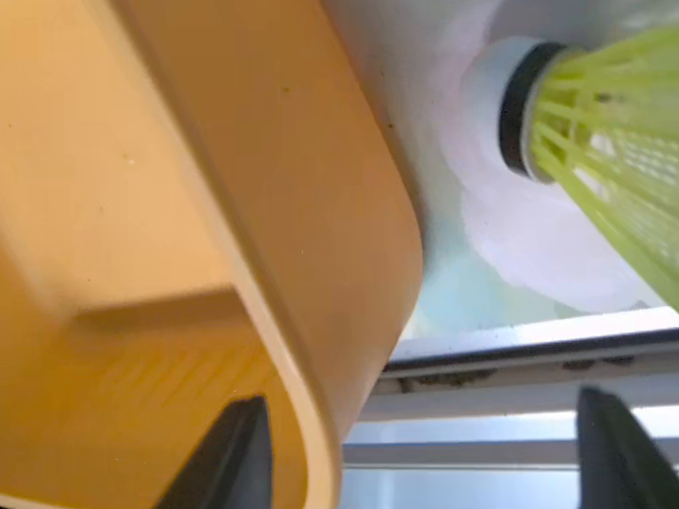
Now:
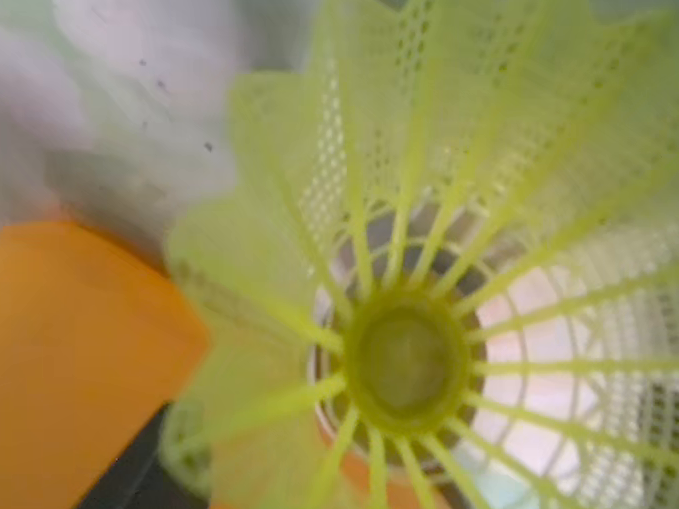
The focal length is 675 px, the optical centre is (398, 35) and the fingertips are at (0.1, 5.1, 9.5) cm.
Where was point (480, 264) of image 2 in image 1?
[641, 91]
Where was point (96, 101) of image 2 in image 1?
out of view
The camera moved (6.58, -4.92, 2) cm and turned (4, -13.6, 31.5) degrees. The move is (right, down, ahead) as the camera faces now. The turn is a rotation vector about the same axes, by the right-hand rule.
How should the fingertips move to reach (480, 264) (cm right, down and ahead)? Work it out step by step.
In image 1: (641, 91)
Lens distortion: small
Corrected for the turn = (641, 91) rotated by (-4, 13.6, -31.5) degrees = (841, -53)
Disparity in x = 841 − 480 = 361 px
Pixels from centre = 841 − 398 = 443 px
Depth = (focal length × move right − pixels from centre × move ahead) ÷ disparity = (675 × 6.58 − 443 × 2) ÷ 361 = (4441.5 − 886) ÷ 361 = 3555.5 ÷ 361 = 9.8 cm
Right of the camera ≈ 1.2 cm
Down from the camera ≈ 3.1 cm
Offset = (right, down, depth) − fingertips = (1.2, 3.1, 9.8) − (0.1, 5.1, 9.5) = (1.1, -2.0, 0.3) cm
Is that point where the fingertips would close? maybe
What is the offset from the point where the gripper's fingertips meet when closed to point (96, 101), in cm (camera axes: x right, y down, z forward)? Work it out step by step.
In image 1: out of view, so can't triangulate
Estimated depth ≈ 13.1 cm
Right of the camera = (x − centre x) × depth ÷ focal length = (96 − 398) × 13.1 ÷ 675 = -5.9 cm
Down from the camera = (y − centre y) × depth ÷ focal length = (101 − 35) × 13.1 ÷ 675 = 1.3 cm
Offset = (right, down, depth) − fingertips = (-5.9, 1.3, 13.1) − (0.1, 5.1, 9.5) = (-6.0, -3.8, 3.6) cm
Is that point where the fingertips would close? no
